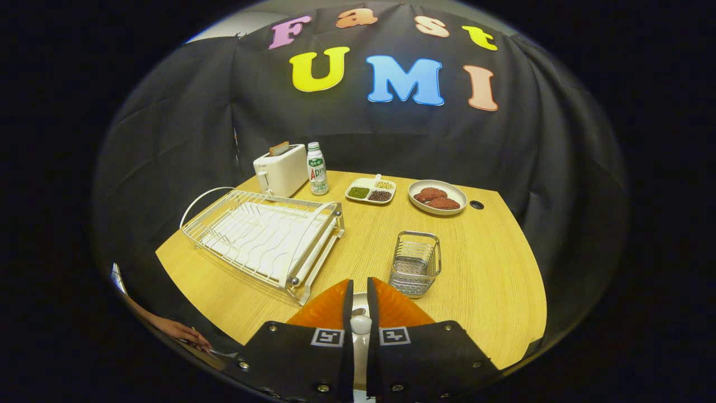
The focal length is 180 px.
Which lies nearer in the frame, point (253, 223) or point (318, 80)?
point (253, 223)

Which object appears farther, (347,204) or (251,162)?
(251,162)

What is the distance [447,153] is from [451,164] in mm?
66

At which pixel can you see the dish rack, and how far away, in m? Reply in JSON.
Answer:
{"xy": [263, 235], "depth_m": 0.431}

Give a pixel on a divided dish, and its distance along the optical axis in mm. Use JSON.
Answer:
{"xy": [370, 190], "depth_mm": 625}

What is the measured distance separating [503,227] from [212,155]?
141.2 centimetres

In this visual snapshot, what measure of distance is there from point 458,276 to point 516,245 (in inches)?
9.51

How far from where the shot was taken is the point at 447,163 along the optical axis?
0.81 metres

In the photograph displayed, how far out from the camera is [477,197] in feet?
2.02

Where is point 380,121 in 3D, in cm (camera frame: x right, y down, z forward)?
(7.9, -44.9, 73.5)

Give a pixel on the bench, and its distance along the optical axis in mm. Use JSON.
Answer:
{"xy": [492, 263], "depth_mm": 334}

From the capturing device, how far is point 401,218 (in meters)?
0.51

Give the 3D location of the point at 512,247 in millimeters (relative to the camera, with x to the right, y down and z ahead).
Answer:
(411, 120, 367)

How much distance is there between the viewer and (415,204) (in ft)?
1.82

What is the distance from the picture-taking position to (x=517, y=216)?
75.6cm

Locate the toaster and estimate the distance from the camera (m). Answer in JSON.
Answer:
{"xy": [279, 168], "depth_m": 0.513}

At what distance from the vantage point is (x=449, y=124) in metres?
0.69

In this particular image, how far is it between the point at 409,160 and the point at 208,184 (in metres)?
1.14

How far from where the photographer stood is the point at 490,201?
1.935 feet

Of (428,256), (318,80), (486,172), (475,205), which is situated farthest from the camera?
(486,172)

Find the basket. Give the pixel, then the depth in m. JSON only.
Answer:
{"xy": [415, 263], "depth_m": 0.344}

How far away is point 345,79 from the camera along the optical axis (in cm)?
61.4

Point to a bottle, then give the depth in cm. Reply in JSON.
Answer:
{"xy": [317, 168], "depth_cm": 55.2}
